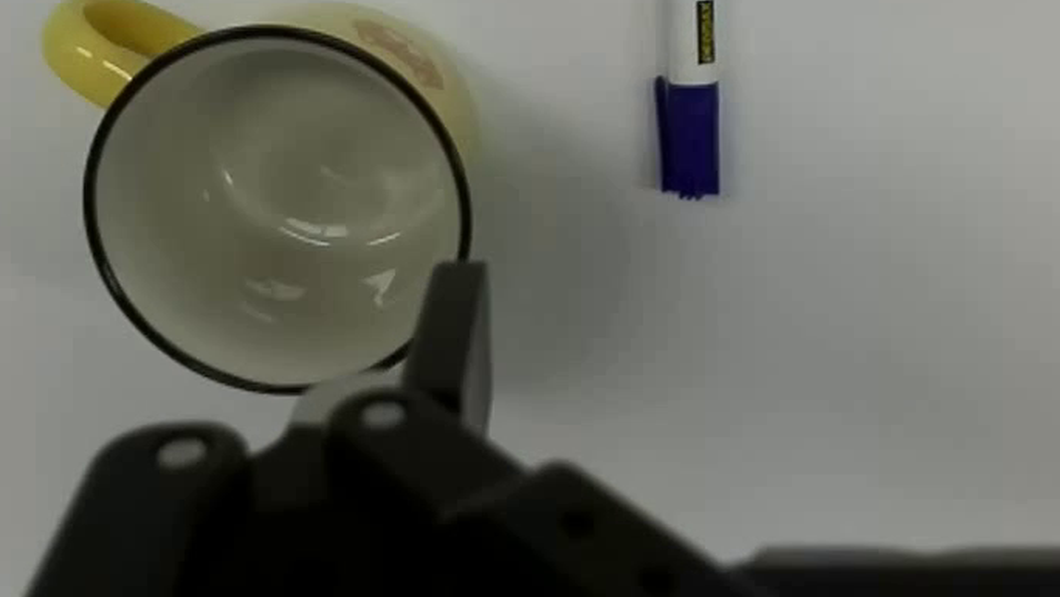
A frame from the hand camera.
Q1. A cursor meant for the yellow mug at x=289, y=127 was placed on the marker at x=687, y=84 by mistake. Which direction, as seen in this photo, corrects it: left or right?
A1. Left.

Q2. If a scanner swept across the photo starting from its right edge, which would it reach first, the marker at x=687, y=84 or the yellow mug at x=289, y=127?
A2. The marker.

